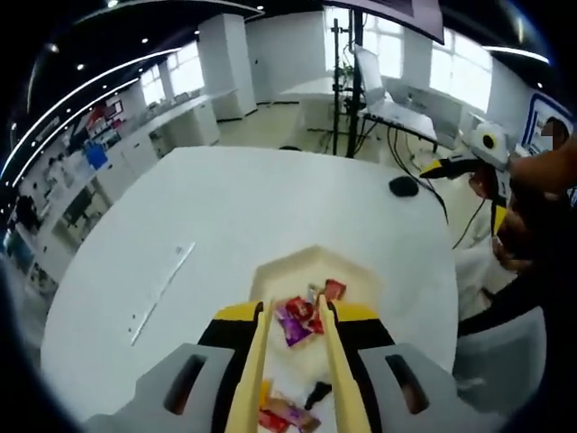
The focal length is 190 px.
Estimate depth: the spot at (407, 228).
379 mm
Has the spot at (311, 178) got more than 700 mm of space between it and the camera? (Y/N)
N
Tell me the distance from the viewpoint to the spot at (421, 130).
471 mm
